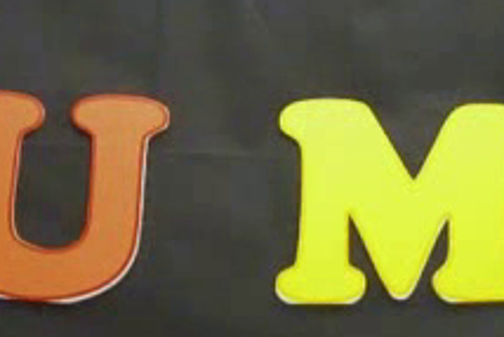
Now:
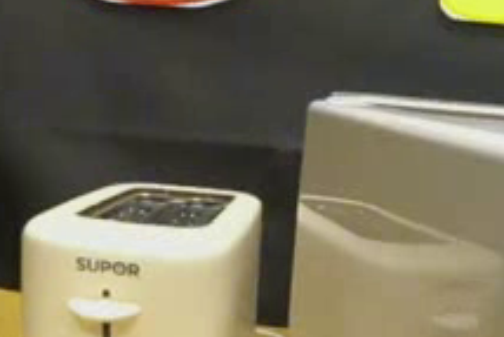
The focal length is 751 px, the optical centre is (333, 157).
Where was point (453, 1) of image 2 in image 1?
[287, 287]
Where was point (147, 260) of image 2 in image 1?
out of view
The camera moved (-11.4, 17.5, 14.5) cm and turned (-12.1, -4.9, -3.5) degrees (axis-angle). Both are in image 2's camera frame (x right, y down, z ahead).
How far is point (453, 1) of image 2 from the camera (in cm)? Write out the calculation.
Match in image 1: (287, 287)
Lens distortion: too large to triangulate
Depth ≈ 80.5 cm
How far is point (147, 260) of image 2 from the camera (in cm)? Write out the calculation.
Match in image 1: out of view, so can't triangulate
Depth ≈ 38.3 cm
